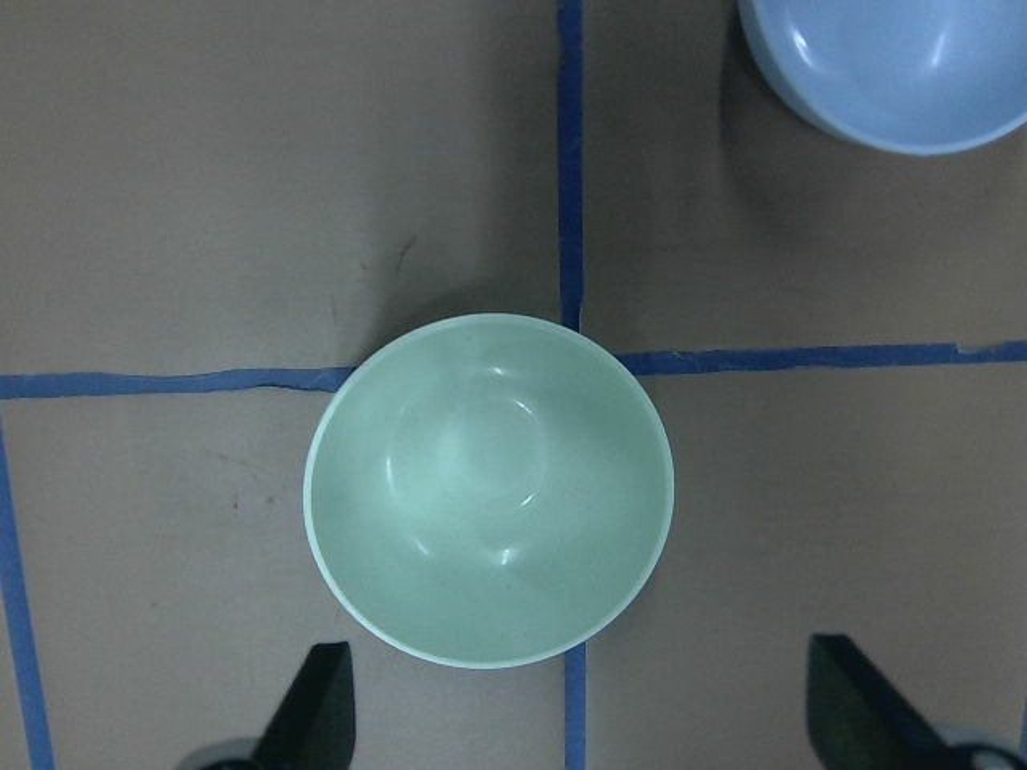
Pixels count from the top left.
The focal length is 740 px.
Measured across, the green bowl at (490,477) comes to five inches.
The camera depth at the green bowl at (490,477) is thirteen inches.
